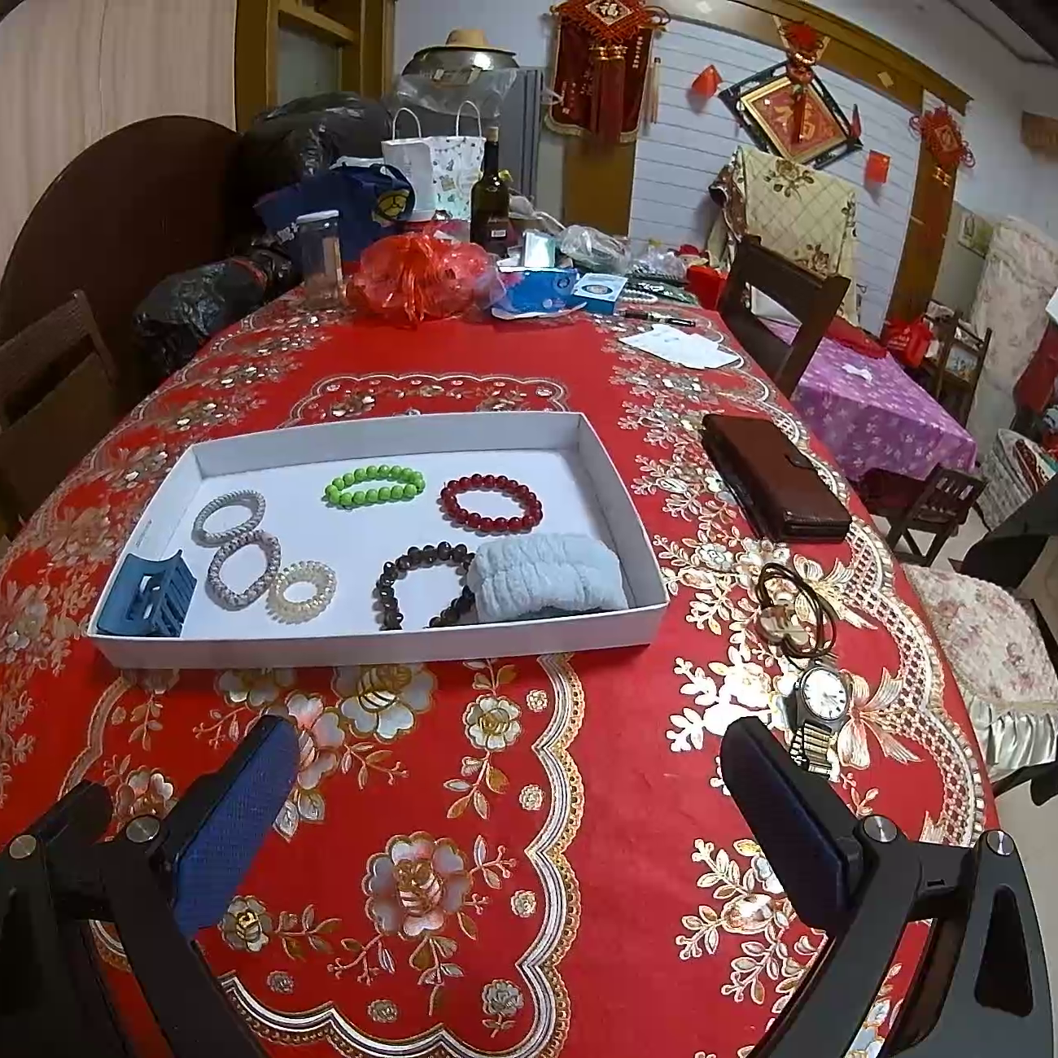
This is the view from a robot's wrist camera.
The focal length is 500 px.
### If the watch is pushed straight away from the pale blue scrunchie, which way does the watch slide in the image, left or right?
right

### Should a rope on the blue clip be pulled rightwards to centre it in the frame?
yes

### Sorting detections by x descending, would the watch come after or before an object sitting exactly at the image centre?
before

### Which side of the blue clip needs a block so the bottle @ (491, 196) can't slide sideways into it, left or right, from the camera's view?
right

